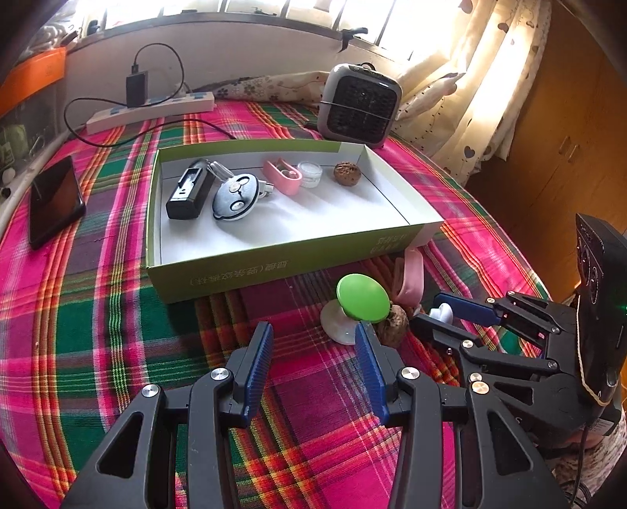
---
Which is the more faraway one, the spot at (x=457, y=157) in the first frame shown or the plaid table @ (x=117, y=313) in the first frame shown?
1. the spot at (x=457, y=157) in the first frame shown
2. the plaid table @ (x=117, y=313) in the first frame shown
1.
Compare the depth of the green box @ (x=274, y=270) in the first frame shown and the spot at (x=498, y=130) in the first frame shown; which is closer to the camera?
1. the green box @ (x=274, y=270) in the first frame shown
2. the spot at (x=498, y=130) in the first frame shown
1.
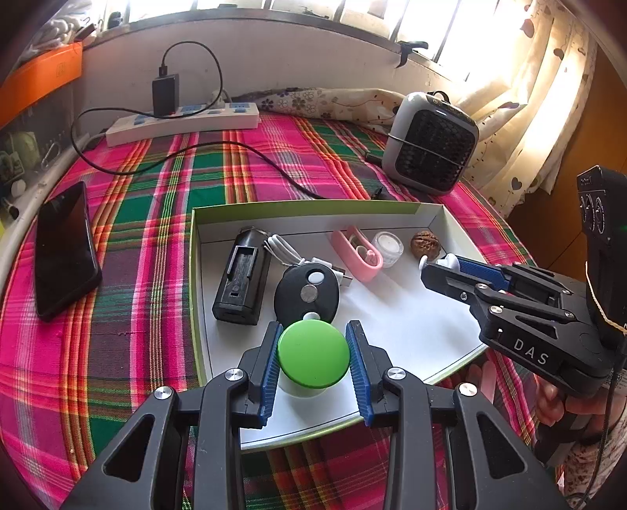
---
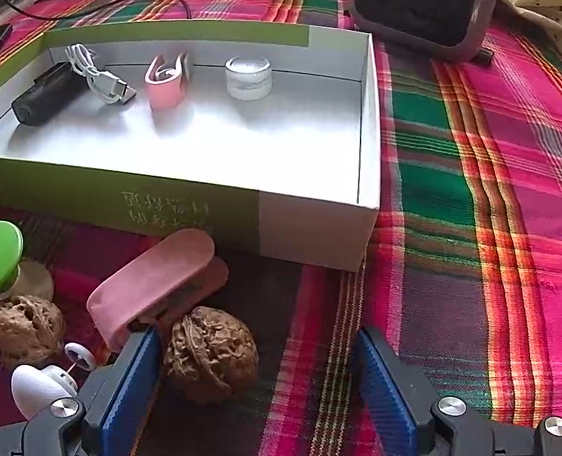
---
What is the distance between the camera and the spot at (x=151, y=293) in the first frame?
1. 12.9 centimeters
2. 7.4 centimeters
1.
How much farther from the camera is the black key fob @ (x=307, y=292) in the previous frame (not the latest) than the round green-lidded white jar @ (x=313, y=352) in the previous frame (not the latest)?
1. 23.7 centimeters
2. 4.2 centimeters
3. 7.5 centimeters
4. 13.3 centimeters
2.
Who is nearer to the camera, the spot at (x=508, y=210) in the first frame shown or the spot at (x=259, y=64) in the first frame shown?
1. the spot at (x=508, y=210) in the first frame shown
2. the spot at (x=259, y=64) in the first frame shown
2.
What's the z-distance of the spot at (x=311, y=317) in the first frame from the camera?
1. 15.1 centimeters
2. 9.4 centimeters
1.
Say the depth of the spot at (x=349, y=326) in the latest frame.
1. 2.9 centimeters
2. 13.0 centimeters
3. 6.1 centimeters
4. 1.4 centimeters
2.
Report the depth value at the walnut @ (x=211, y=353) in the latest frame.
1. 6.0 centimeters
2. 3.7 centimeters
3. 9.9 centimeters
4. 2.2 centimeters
3.
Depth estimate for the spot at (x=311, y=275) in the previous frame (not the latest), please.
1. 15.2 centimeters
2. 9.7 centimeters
1.
